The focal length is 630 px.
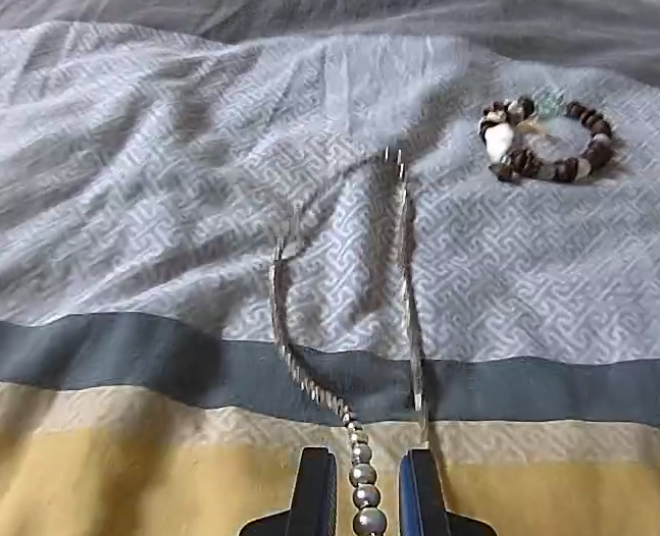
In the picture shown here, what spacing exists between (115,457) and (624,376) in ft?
0.497

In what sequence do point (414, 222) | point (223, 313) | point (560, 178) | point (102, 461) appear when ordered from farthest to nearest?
point (560, 178), point (414, 222), point (223, 313), point (102, 461)

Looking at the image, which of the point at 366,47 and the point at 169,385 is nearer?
the point at 169,385

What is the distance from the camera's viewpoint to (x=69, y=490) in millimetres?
145

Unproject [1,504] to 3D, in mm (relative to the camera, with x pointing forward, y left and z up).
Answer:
(140, 87, -60)

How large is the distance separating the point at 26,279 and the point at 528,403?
16.0cm

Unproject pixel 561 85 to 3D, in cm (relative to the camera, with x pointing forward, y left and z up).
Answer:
(28.8, -11.3, 9.2)

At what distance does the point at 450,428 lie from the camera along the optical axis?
165mm

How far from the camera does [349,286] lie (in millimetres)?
195

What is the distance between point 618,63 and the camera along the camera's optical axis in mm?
312

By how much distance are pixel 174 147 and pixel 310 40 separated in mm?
102

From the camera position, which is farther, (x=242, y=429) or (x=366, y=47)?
(x=366, y=47)

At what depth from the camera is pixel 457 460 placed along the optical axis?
0.159 meters

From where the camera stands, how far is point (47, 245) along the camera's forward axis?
196mm

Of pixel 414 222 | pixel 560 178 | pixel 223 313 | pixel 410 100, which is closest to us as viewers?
pixel 223 313

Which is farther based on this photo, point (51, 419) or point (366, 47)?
point (366, 47)

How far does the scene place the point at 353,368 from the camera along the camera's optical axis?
17.6cm

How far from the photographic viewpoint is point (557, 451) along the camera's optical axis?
161 mm

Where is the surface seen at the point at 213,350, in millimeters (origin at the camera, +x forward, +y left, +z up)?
(176, 33, -23)

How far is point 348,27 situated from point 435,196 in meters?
0.130

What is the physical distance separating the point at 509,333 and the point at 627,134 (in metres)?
0.142

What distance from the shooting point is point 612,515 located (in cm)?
14.8

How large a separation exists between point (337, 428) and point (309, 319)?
0.037 m
